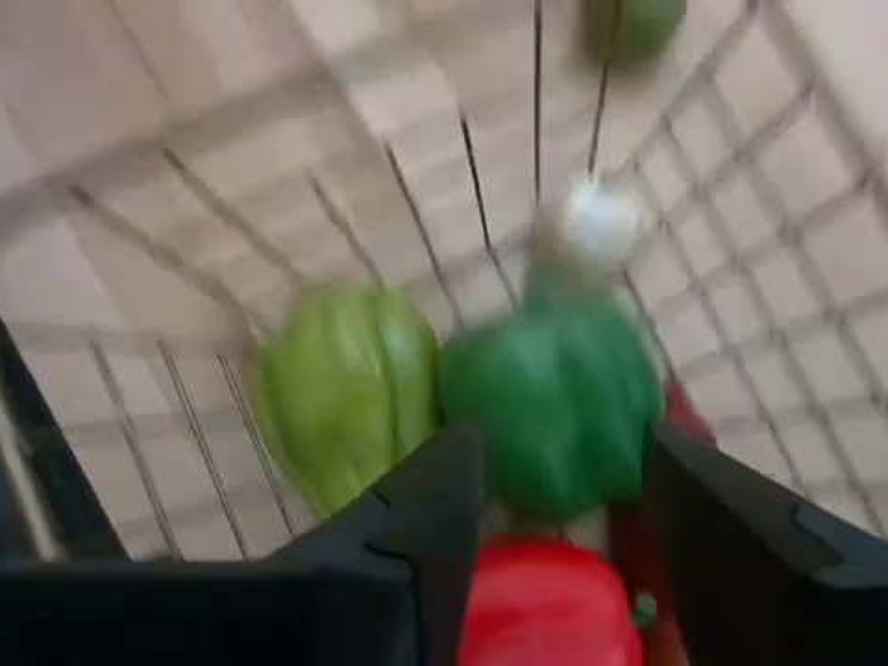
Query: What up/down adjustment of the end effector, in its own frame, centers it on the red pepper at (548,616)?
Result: down: 3.4 inches
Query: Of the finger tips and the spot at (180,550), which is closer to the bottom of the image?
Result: the spot at (180,550)
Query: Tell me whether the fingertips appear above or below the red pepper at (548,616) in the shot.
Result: above
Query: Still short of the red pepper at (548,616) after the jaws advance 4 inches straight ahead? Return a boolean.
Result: false
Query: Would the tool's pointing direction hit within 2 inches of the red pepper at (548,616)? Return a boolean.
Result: false
